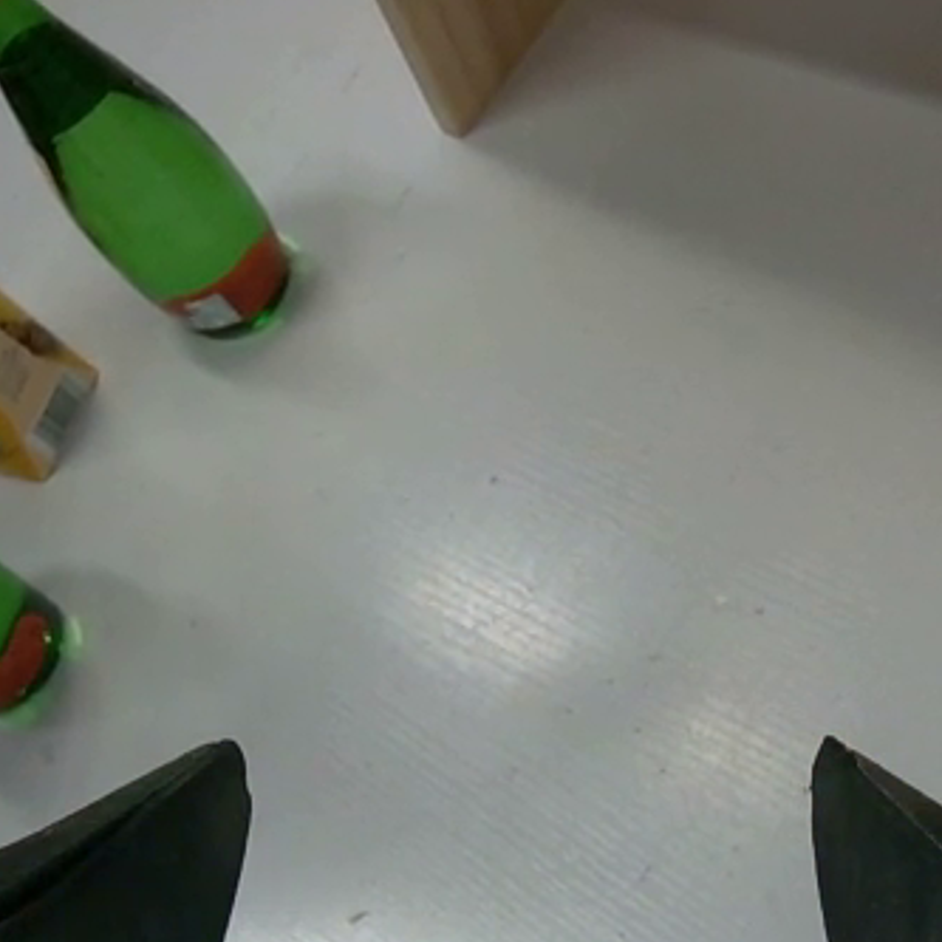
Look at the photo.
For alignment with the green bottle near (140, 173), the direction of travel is left.
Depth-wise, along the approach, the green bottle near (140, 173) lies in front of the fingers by 33 cm.
